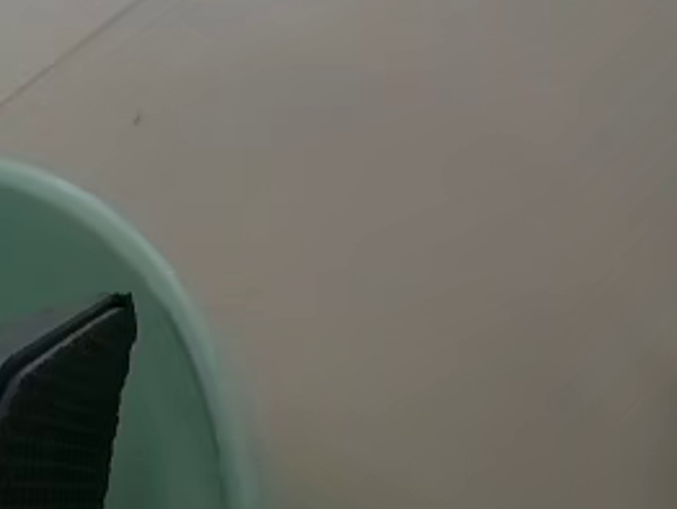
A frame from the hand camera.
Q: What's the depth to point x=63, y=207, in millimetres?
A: 124 mm
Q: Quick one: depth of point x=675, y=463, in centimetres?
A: 12.4 cm
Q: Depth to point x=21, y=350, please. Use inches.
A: 3.2 in
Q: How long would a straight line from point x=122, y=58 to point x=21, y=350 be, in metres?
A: 0.159 m
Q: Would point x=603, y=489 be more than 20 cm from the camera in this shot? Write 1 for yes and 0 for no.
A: 0
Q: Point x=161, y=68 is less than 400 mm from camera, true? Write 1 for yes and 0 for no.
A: 1
